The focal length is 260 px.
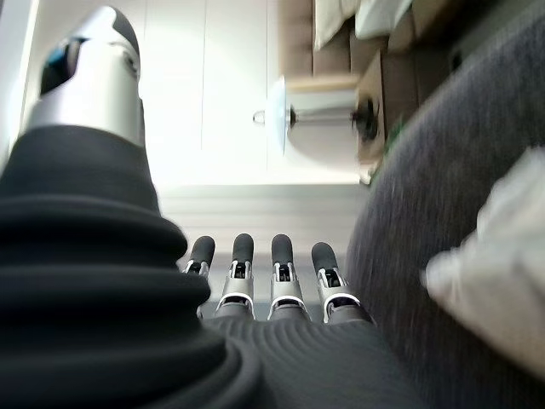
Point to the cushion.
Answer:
(497, 281)

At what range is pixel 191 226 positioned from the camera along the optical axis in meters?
1.360
